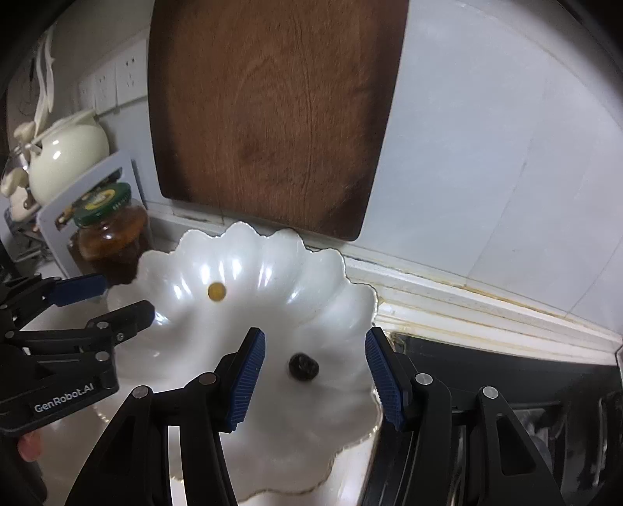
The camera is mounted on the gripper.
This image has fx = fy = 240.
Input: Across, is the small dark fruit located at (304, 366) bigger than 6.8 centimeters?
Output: No.
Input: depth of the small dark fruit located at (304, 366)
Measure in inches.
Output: 8.4 inches from the camera.
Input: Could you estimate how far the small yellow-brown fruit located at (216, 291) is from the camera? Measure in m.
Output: It's roughly 0.271 meters from the lens.
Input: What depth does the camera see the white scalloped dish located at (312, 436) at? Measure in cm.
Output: Looks like 16.6 centimeters.
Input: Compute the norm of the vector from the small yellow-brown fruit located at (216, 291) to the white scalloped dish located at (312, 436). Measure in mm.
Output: About 193 millimeters, straight-line.
